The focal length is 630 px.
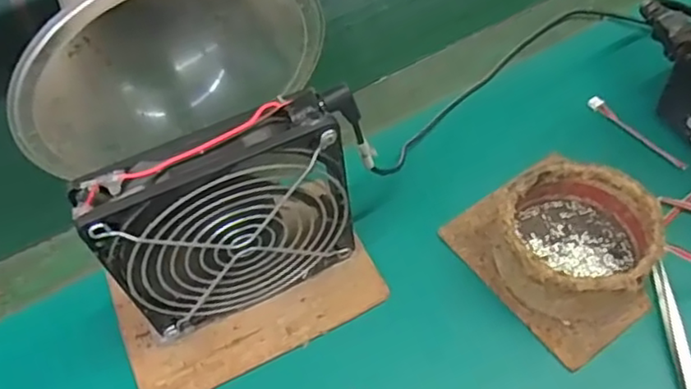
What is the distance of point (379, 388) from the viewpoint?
33.6cm

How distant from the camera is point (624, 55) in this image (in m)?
0.459

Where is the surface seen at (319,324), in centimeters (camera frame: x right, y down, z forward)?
(-1.5, 7.3, 35.7)

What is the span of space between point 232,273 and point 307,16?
151 millimetres

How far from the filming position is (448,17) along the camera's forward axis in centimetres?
50.6

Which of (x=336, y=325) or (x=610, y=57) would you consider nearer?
(x=336, y=325)

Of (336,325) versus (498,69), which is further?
(498,69)

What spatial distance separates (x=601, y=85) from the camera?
445 mm

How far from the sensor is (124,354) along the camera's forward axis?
356 mm

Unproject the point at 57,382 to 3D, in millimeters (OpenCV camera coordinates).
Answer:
(-158, 103, 351)

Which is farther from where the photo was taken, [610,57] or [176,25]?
[610,57]

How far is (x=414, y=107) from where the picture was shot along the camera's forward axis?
455mm

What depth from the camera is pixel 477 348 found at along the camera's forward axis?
340mm

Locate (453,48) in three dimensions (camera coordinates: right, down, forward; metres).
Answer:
(0.082, -0.112, 0.484)

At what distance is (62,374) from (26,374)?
0.070ft

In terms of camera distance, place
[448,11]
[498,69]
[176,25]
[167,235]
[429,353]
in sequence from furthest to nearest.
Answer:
[448,11]
[498,69]
[176,25]
[429,353]
[167,235]

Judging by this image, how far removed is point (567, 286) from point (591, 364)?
1.93 inches

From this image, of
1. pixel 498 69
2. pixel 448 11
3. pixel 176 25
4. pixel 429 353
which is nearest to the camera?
pixel 429 353

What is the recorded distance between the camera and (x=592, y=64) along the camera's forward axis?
456 mm

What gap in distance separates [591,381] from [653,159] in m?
0.159

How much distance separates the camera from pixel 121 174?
277 mm

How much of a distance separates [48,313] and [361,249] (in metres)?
0.186

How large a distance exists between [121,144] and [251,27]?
108 mm
